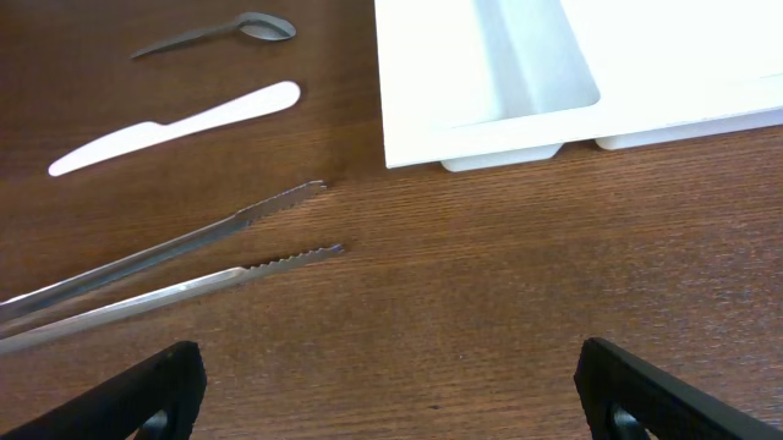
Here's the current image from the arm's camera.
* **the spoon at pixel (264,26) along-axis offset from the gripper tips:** 25.1 cm.
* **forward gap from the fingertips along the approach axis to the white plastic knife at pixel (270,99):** 19.3 cm.
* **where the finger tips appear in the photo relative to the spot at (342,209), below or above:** Below.
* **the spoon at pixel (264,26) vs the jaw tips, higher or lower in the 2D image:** Higher.
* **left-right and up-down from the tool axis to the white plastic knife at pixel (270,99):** Left: 7.9 cm; up: 3.0 cm.
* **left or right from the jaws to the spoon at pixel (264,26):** Left.
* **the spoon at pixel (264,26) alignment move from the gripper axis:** Left: 9.4 cm; up: 7.3 cm.
